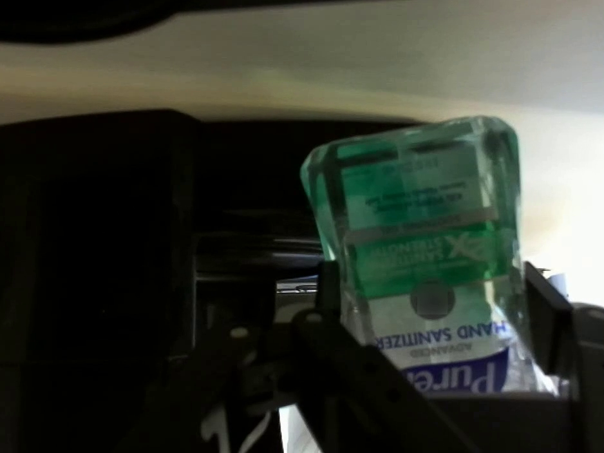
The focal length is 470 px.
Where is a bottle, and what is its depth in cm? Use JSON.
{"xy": [413, 187], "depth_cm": 14.2}
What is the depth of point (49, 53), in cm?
15.9
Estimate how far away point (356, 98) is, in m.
0.19
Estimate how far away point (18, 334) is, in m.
0.20
